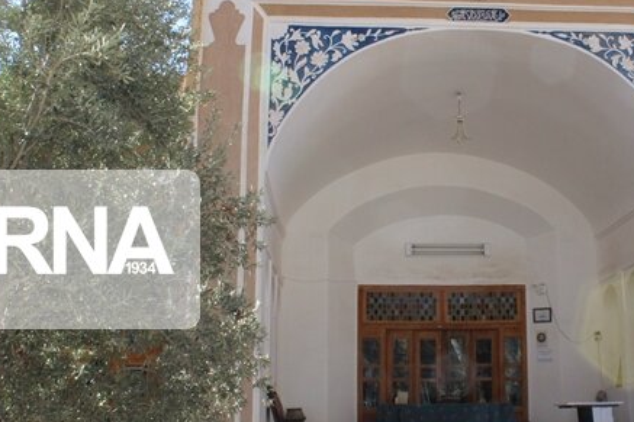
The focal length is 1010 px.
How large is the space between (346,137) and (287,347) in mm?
3087

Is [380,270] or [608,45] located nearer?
[608,45]

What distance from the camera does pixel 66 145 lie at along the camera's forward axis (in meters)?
4.46

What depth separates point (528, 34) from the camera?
397 inches

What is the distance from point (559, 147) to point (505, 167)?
1704 millimetres

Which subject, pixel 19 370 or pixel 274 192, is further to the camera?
pixel 274 192

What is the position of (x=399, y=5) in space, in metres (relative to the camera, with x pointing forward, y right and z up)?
(10.11, 0.84, 2.09)

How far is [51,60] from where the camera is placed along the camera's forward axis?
4.40m

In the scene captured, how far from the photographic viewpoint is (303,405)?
13422mm

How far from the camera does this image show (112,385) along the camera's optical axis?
4.35m

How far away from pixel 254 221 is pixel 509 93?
694cm

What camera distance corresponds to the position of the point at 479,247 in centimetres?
1446

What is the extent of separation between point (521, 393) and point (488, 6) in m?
6.16

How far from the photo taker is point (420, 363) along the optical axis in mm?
14195

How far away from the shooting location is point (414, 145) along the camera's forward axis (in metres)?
13.8

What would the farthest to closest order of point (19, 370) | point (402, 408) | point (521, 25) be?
1. point (402, 408)
2. point (521, 25)
3. point (19, 370)

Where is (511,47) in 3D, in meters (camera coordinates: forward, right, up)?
(10.35, 2.03, 1.71)

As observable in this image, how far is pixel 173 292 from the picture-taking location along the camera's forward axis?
4.40 metres

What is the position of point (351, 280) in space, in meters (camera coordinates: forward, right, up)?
(14.21, 0.49, -0.97)

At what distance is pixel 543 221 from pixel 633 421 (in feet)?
10.3

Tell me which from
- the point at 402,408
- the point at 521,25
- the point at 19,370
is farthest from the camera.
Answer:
the point at 402,408

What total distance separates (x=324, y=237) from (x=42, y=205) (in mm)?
9769

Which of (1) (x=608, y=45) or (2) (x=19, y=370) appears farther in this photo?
(1) (x=608, y=45)
